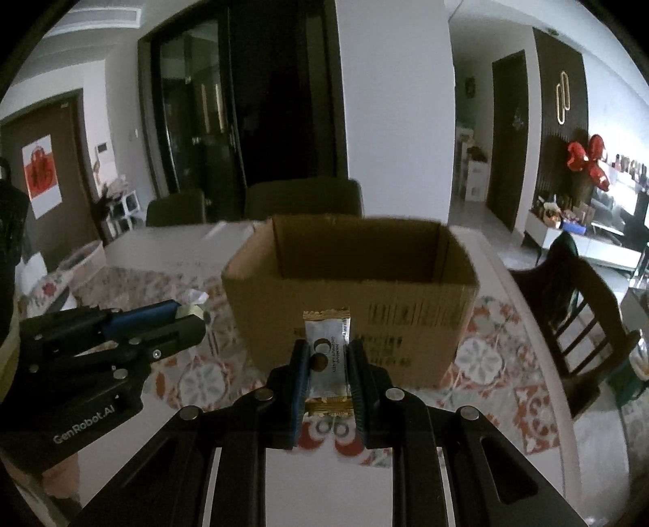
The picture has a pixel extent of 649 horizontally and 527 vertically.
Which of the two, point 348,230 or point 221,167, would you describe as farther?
point 221,167

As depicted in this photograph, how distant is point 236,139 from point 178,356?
5.086 feet

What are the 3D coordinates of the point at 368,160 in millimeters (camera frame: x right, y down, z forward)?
(219, -650, 1255)

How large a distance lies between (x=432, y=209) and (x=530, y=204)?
1.444 metres

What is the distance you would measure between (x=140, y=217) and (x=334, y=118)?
176.5 centimetres

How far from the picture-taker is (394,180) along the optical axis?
1.292 meters

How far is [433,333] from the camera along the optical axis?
20.7 cm

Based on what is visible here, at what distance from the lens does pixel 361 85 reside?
1.006m

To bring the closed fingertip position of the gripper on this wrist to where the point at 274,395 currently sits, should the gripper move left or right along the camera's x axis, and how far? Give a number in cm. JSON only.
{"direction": "left", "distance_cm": 1.9}

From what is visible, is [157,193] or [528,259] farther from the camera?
[528,259]

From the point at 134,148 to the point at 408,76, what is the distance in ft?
6.756

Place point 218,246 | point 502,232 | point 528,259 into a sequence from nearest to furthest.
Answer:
point 218,246
point 528,259
point 502,232

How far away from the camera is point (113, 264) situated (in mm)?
626

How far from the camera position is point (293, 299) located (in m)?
0.211

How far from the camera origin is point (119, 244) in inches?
30.87

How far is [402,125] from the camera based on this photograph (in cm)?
109.9

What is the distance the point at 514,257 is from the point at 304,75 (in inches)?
87.30

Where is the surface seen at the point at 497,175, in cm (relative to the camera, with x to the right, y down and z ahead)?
(214.3, -131.6, 245.5)

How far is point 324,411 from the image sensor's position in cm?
10.8

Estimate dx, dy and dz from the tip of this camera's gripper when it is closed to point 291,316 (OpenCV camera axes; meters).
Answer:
(-0.035, -0.003, 0.095)

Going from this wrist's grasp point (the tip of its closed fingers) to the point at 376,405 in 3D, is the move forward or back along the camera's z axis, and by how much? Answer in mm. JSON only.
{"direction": "back", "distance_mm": 53}

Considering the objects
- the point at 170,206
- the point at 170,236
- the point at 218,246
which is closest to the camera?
the point at 218,246

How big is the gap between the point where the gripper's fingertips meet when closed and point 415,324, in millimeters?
104

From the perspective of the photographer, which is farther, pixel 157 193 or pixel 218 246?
pixel 157 193

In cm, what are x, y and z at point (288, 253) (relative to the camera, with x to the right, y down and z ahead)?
(-5.7, -3.7, 35.3)

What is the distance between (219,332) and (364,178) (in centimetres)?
121.3

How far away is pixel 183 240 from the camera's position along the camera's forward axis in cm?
69.8
